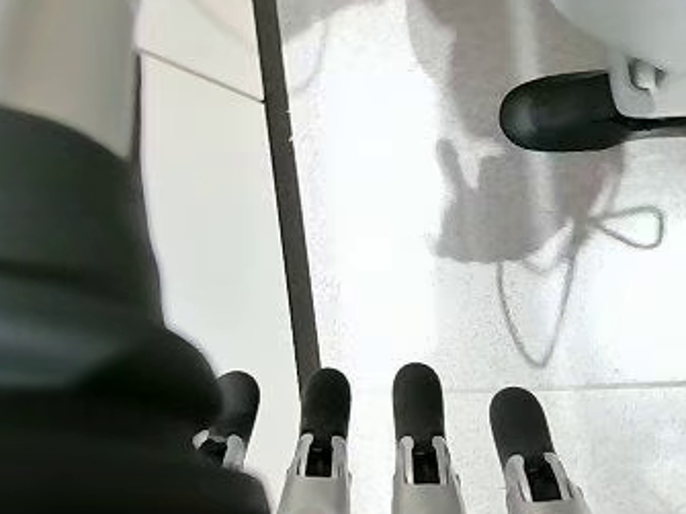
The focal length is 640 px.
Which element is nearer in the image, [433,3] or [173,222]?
[173,222]

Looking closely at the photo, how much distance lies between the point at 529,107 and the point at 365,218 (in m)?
0.192

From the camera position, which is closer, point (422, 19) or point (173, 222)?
point (173, 222)

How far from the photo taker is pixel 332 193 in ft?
2.220

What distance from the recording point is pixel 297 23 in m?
0.690

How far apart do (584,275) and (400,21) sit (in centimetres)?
30.9

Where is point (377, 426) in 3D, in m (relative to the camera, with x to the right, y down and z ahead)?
(0.036, 0.175, 0.660)

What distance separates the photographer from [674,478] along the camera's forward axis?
0.583 m

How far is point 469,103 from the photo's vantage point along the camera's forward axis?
635 millimetres

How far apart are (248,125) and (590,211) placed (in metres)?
0.326

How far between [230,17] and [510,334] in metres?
0.395

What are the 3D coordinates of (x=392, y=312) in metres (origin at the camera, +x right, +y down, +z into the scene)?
(0.051, 0.057, 0.657)

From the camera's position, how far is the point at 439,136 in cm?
64.4

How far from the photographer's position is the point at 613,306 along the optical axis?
1.951 feet

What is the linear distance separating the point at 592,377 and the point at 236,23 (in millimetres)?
464

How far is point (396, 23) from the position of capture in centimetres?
65.8

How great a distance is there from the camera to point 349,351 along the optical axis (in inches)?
26.34

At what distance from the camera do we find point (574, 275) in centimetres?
60.4

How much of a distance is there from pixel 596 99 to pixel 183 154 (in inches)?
13.48

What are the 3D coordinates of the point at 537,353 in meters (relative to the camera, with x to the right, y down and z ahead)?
(0.187, 0.092, 0.616)

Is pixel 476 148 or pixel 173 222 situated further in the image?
pixel 476 148
